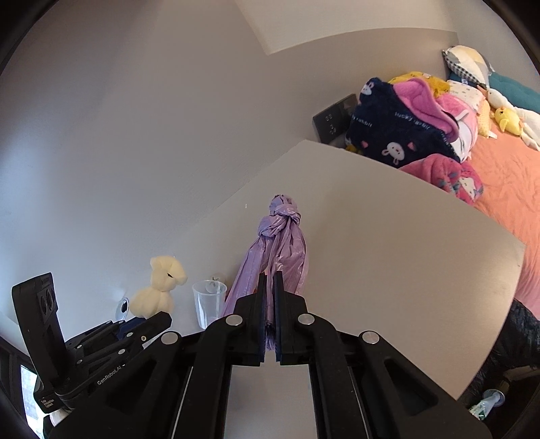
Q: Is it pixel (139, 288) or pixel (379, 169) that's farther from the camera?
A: pixel (139, 288)
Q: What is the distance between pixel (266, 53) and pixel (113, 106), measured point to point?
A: 0.303m
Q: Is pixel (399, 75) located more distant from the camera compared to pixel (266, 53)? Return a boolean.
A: true
